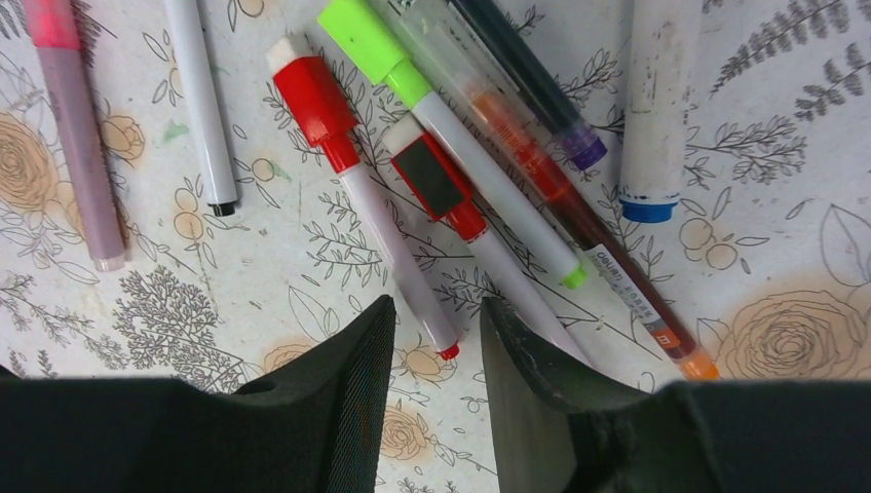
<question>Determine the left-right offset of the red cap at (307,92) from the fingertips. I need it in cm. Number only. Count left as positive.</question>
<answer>+4</answer>
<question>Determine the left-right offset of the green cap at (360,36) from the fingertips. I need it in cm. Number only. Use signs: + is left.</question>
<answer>+2</answer>
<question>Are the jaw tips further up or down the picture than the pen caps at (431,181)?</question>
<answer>down</answer>
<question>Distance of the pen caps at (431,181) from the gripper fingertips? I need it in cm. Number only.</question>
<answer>4</answer>
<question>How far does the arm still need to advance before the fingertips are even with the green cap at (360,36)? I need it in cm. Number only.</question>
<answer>4</answer>
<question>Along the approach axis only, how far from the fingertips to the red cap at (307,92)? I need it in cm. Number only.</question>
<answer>4</answer>
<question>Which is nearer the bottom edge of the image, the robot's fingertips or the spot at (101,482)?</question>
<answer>the spot at (101,482)</answer>
